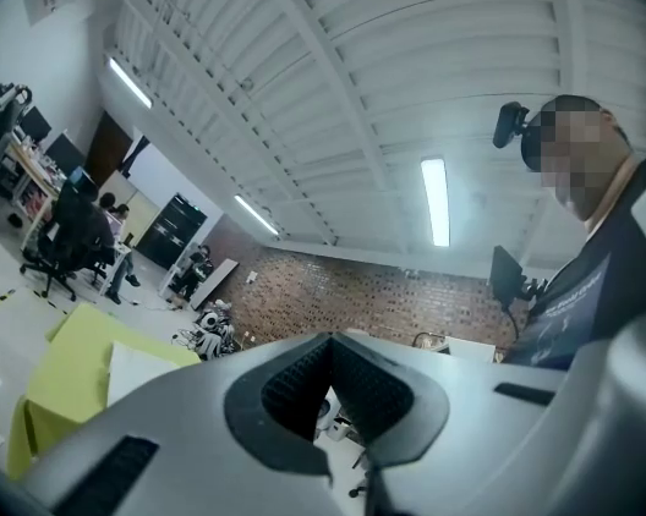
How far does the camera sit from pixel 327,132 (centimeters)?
175.8 cm
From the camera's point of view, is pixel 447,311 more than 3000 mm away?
nope
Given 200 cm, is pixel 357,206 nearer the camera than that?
nope
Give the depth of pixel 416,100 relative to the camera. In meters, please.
1.107 m
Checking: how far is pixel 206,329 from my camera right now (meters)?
3.482 m
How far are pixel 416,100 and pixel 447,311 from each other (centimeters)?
239.8 cm
